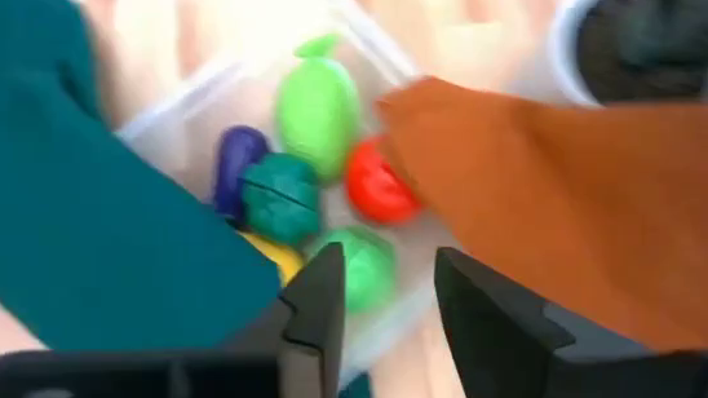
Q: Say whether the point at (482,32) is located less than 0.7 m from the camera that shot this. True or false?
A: True
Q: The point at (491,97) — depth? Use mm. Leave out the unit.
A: 221
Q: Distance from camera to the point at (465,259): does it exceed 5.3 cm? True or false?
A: True
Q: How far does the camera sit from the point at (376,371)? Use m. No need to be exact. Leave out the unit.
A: 0.27
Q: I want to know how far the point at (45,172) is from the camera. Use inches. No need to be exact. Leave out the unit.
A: 9
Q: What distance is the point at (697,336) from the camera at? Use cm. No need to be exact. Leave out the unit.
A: 15
